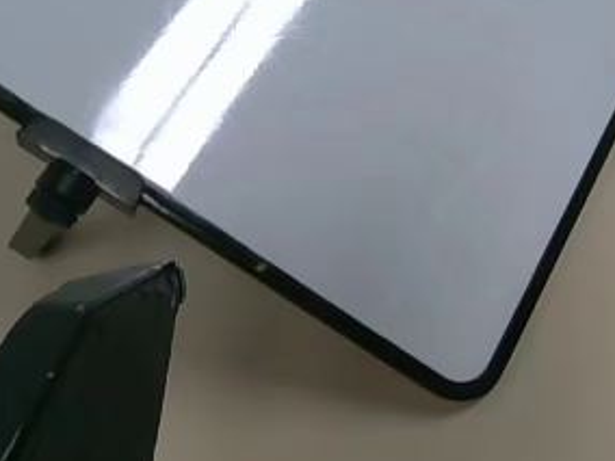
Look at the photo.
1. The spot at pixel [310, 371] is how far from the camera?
The image puts the spot at pixel [310, 371] at a depth of 238 millimeters.
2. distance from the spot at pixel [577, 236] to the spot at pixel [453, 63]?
The direct distance between the spot at pixel [577, 236] and the spot at pixel [453, 63] works out to 61 millimeters.
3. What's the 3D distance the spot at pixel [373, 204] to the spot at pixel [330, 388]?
Going straight from the spot at pixel [373, 204] to the spot at pixel [330, 388] covers 52 millimeters.
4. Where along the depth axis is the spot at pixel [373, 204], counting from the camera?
The range from the camera to the spot at pixel [373, 204] is 223 millimeters.
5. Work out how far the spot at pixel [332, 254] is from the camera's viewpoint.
The spot at pixel [332, 254] appears at a camera distance of 217 millimeters.
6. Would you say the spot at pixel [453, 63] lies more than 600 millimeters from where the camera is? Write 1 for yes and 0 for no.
0
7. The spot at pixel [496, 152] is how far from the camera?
Seen from the camera, the spot at pixel [496, 152] lies at a depth of 236 millimeters.
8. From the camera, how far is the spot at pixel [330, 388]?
The distance from the camera to the spot at pixel [330, 388] comes out to 234 millimeters.
